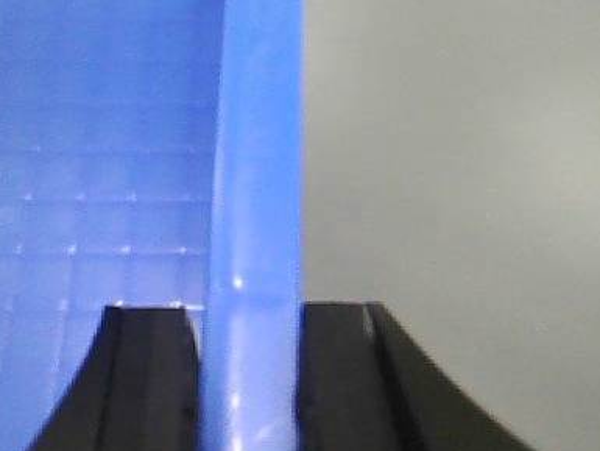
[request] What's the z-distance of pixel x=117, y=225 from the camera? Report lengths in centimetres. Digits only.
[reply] 29.8
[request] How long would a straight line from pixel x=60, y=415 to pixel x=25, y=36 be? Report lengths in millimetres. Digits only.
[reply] 250
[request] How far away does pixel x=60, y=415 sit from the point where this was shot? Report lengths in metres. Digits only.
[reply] 0.090
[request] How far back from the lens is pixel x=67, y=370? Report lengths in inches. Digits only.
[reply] 10.9
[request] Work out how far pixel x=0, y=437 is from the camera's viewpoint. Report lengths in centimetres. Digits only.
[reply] 26.4
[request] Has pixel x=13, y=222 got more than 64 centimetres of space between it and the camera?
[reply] no
